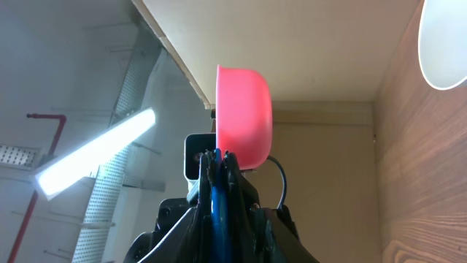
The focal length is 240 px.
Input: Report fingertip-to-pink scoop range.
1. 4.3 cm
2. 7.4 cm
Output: 2. 7.4 cm
